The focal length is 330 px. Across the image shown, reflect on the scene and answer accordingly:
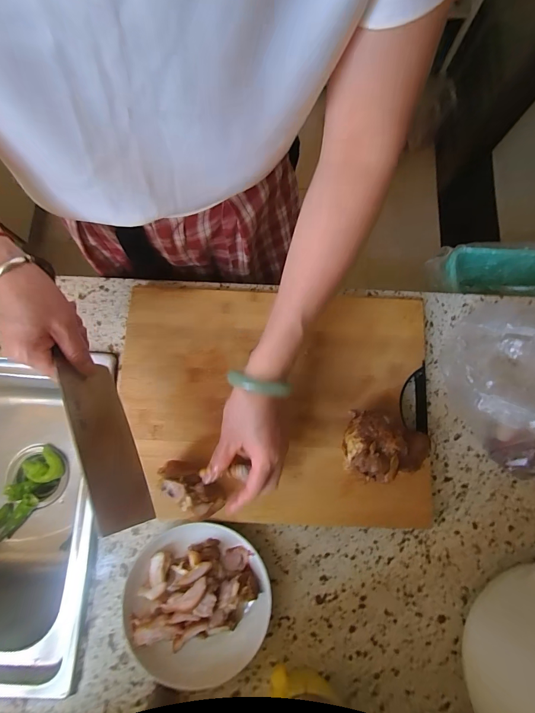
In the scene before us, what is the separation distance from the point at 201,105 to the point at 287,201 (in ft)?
0.94

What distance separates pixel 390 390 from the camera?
43.2 centimetres

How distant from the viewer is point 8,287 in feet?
0.96

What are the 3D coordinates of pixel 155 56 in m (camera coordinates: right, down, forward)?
(-0.061, -0.162, 0.181)

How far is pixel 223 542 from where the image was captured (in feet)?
1.34

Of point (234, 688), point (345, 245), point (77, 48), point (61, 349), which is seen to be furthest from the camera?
point (234, 688)

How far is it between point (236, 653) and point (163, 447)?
0.787 ft

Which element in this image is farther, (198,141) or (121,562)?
(121,562)

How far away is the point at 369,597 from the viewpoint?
411 mm

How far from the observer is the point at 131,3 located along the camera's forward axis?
0.517ft

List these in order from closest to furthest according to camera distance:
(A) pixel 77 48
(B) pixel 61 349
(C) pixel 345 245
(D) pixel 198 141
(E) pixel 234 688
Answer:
(A) pixel 77 48 < (D) pixel 198 141 < (C) pixel 345 245 < (B) pixel 61 349 < (E) pixel 234 688

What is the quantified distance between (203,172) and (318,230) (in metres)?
0.11

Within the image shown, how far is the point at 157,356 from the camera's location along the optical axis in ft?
1.45

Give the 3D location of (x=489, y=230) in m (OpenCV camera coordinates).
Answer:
(0.903, -0.514, 1.365)

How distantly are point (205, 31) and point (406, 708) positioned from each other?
0.65m

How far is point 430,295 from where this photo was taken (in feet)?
1.60

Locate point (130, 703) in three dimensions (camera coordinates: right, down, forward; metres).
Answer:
(-0.157, 0.395, 0.382)

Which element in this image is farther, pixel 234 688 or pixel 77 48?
pixel 234 688

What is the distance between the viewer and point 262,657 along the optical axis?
0.39 meters

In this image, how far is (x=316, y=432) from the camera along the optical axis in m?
0.42

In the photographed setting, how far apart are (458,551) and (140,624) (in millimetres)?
390

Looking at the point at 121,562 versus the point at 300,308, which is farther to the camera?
the point at 121,562

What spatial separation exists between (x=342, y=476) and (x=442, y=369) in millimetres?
204
